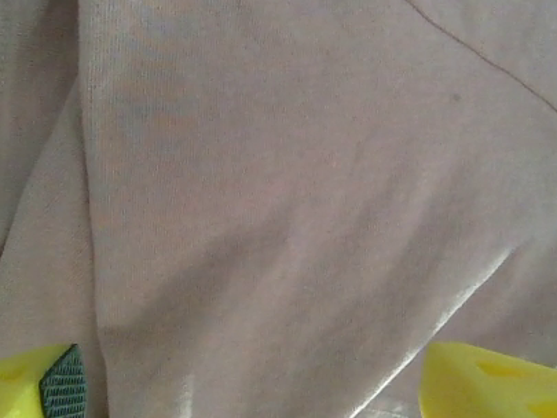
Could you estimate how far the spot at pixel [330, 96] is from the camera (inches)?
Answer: The camera is 6.2 in from the spot at pixel [330, 96].
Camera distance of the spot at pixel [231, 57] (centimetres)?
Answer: It's 13.9 cm away.
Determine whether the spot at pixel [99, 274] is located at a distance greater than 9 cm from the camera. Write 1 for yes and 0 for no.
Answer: 1
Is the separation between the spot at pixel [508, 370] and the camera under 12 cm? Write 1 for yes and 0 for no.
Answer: 1
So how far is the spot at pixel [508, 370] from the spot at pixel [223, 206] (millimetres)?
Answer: My estimate is 85 mm.
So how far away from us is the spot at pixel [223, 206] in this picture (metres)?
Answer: It's roughly 0.148 m from the lens.
